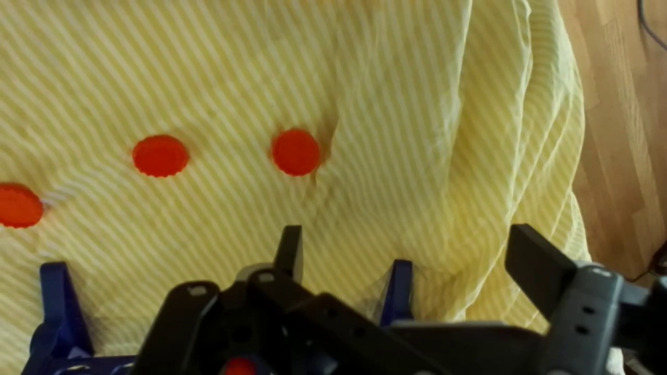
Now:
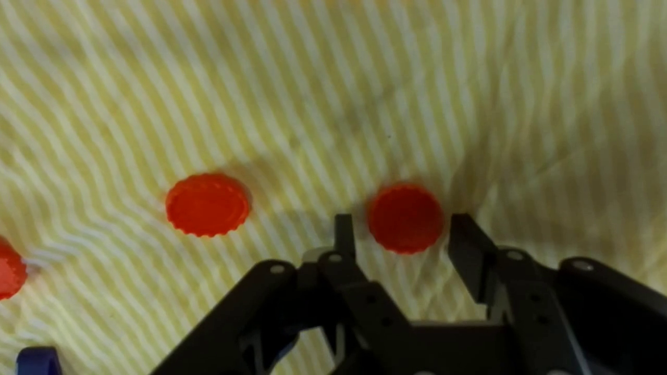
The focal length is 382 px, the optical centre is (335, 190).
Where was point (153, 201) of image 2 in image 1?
[124, 155]
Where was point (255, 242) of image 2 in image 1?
[195, 179]
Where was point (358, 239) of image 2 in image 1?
[263, 174]
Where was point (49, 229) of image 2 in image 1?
[56, 178]
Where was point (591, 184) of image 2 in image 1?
[390, 129]
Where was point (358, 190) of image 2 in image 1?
[258, 140]
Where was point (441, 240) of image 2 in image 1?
[316, 168]
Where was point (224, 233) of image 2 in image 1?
[173, 174]
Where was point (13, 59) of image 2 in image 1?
[22, 68]
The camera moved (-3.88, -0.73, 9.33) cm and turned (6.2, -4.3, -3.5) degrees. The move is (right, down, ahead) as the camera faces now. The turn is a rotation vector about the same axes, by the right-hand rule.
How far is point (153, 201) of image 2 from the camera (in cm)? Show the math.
Same point in image 1: (124, 155)
Lens distortion: small
Corrected for the turn = (124, 155) rotated by (-6.2, 4.3, 3.5) degrees = (162, 186)
Shift in y = 186 − 201 = -15 px
Pixels from centre = 186 − 190 = -4 px
Depth = (focal length × move down − pixels from centre × move ahead) ÷ shift = (382 × (-0.73) − (-4) × 9.33) ÷ (-15) = (-278.86 − (-37.32)) ÷ (-15) = -241.54 ÷ (-15) = 16.1 cm
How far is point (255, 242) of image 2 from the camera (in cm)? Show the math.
Same point in image 1: (195, 179)
Lens distortion: small
Corrected for the turn = (195, 179) rotated by (-6.2, 4.3, 3.5) degrees = (226, 213)
Shift in x = 226 − 255 = -29 px
Pixels from centre = 226 − 335 = -109 px
Depth = (focal length × move right − pixels from centre × move ahead) ÷ shift = (382 × (-3.88) − (-109) × 9.33) ÷ (-29) = (-1482.16 − (-1016.97)) ÷ (-29) = -465.19 ÷ (-29) = 16.0 cm
